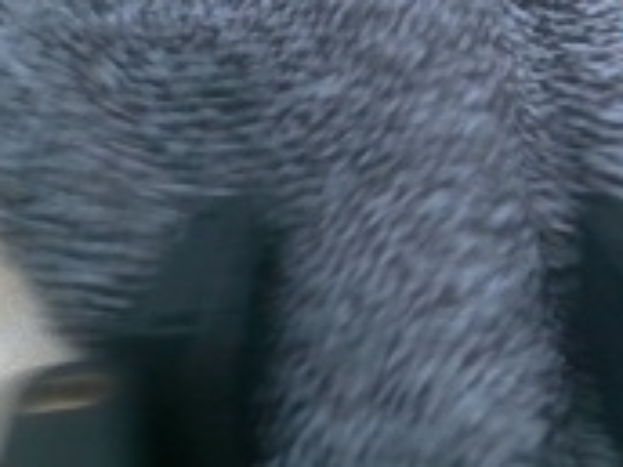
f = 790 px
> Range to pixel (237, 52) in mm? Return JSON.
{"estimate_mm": 117}
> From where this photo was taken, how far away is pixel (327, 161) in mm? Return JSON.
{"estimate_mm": 107}
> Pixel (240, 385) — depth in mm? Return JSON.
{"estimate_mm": 78}
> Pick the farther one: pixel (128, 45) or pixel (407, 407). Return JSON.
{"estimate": "pixel (128, 45)"}
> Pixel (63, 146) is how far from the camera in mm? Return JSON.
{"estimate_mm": 109}
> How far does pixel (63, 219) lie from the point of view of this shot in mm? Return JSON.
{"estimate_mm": 103}
